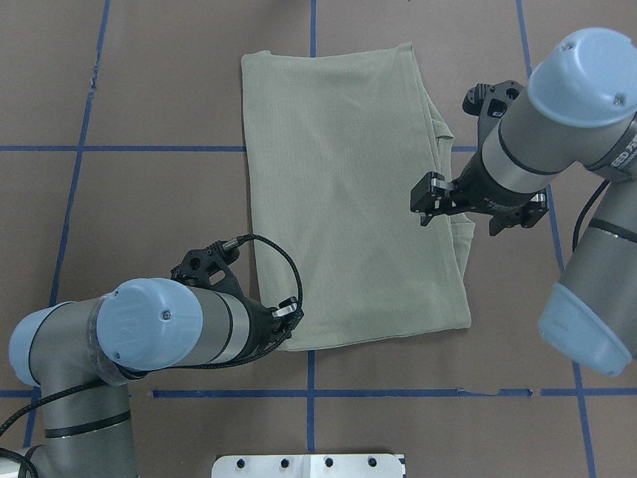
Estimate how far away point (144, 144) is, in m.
0.898
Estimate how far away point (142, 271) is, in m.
0.820
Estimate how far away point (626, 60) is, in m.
0.382
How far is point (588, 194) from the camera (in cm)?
87.3
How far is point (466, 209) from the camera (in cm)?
59.1
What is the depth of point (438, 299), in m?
0.789
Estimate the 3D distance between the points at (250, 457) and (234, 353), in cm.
26.2
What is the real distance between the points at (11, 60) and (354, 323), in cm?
78.7
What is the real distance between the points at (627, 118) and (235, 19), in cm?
78.0
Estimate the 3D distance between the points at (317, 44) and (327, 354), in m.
0.570
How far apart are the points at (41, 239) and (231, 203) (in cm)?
30.5
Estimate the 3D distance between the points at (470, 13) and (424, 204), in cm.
57.6
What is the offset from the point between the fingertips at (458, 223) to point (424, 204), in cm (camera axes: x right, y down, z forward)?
-5.8, -2.4, -6.9
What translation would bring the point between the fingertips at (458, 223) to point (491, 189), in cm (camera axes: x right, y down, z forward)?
-0.7, -3.9, -15.9
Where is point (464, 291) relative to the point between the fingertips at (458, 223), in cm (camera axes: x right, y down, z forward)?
4.1, 10.9, 12.5
